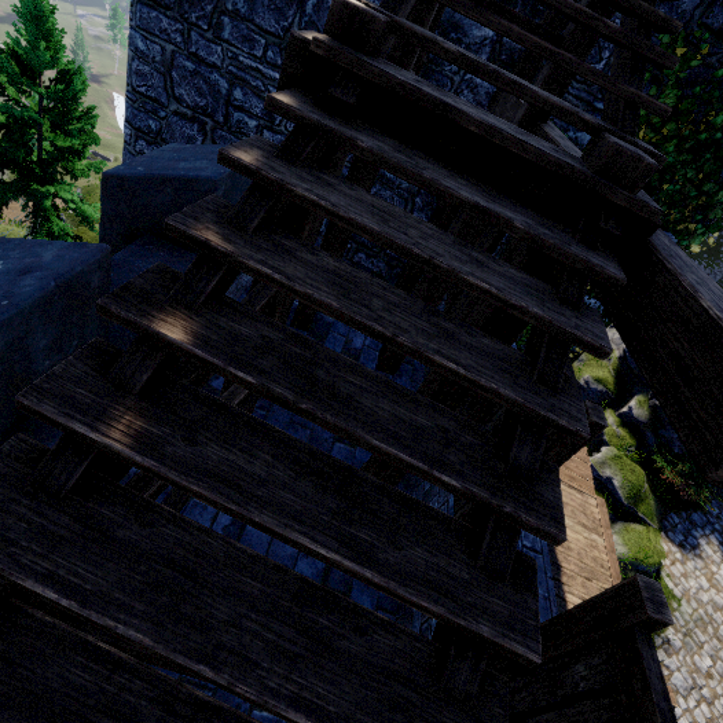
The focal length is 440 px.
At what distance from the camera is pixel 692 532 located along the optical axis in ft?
54.8

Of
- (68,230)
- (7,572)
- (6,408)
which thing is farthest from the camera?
(68,230)

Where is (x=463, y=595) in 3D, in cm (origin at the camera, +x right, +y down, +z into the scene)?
(33, 75, 146)

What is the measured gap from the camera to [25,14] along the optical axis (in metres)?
11.6

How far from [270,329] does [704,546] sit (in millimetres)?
20679

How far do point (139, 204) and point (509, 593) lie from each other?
196 inches

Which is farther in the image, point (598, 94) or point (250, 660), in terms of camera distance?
point (598, 94)

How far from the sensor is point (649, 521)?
16.4m

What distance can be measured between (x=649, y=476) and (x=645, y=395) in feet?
11.4

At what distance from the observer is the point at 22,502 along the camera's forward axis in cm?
133

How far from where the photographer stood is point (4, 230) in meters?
21.7

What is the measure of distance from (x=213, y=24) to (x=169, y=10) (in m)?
0.77

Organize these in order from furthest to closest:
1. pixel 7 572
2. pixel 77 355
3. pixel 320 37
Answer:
pixel 320 37, pixel 77 355, pixel 7 572

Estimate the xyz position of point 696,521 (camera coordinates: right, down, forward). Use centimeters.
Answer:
(1270, 602, 1705)

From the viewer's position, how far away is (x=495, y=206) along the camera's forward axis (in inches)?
77.2

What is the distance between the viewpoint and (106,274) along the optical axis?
10.5 ft

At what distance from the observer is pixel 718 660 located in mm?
13918

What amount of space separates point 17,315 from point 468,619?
8.94 ft

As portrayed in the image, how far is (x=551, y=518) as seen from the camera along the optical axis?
1.59 meters

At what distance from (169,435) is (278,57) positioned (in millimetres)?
7261

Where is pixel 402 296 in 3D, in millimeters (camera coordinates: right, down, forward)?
(175, -284, 1870)

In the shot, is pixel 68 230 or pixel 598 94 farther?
pixel 68 230
